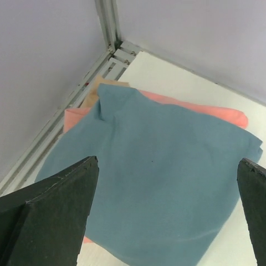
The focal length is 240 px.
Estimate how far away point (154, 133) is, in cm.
35.6
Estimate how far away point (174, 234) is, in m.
0.33
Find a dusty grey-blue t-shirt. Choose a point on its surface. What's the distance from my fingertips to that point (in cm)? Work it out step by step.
Where the fingertips would meet: pixel (165, 164), depth ≈ 14.9 cm
Dusty grey-blue t-shirt: pixel (159, 177), depth ≈ 34.2 cm
Ahead = object depth − fingertip depth = 34.2 − 14.9 = 19.3 cm
Right of the fingertips ≈ -0.9 cm
Down from the fingertips ≈ 4.4 cm
Straight-line distance = √(ahead² + right² + down²) = √(19.3² + (-0.9)² + 4.4²) = 19.8 cm
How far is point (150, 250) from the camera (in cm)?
32.7
